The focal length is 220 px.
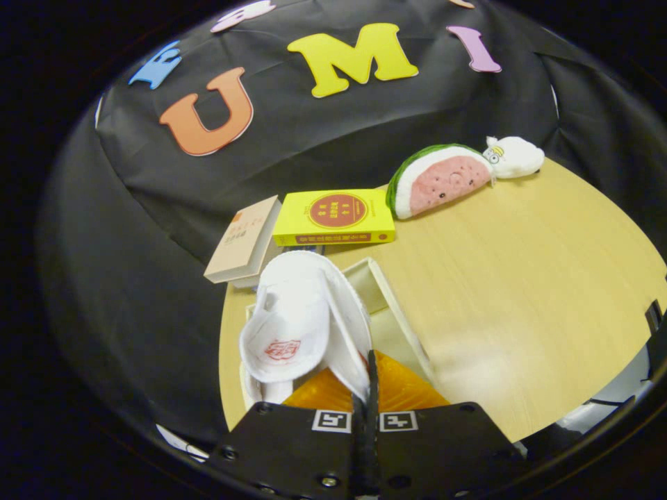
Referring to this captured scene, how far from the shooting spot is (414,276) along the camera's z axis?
16.35 inches

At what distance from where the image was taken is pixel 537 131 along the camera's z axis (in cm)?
55.2

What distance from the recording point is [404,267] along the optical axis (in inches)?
17.28

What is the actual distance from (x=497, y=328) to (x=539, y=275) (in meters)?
0.149

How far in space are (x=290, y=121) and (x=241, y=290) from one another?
58.9 centimetres

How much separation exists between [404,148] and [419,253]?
1.532ft

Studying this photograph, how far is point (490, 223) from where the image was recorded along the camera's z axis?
409 mm

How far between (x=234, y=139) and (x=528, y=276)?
885 mm

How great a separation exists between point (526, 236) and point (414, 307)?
305 millimetres

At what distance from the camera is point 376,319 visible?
360mm

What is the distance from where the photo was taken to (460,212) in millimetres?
471

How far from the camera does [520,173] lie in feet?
1.349

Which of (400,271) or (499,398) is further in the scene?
(400,271)

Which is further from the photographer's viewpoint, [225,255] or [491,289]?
[225,255]

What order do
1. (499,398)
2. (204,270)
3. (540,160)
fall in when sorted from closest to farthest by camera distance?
(499,398), (540,160), (204,270)

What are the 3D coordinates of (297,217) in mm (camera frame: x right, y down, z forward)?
(-87, -87, 514)

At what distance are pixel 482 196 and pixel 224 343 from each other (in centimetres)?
79.5

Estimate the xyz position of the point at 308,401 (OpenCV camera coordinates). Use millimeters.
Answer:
(-16, 81, 81)

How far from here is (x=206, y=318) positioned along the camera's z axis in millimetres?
761

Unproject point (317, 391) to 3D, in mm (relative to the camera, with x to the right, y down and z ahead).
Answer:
(-12, 82, 92)

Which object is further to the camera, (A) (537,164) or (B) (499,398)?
(A) (537,164)

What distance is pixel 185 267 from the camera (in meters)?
0.760

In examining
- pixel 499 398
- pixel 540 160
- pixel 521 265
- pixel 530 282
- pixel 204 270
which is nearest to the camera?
pixel 499 398
